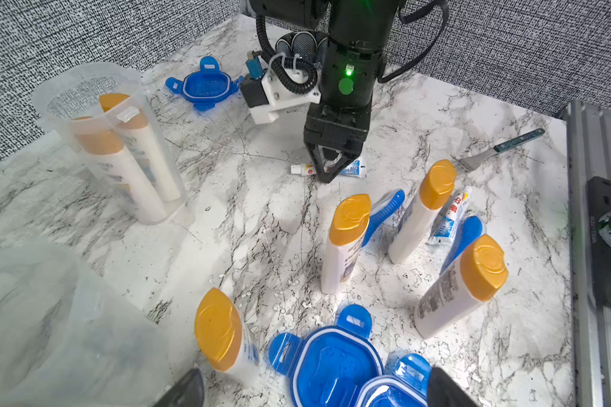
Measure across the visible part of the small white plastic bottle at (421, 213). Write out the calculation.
Real span ≈ 11.7 cm
Opposite edges: (395, 263), (450, 161)
Span in pixels = √((450 − 395)² + (263 − 161)²) = 116 px
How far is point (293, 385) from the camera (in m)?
0.23
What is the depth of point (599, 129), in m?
0.47
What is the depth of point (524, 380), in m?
0.26
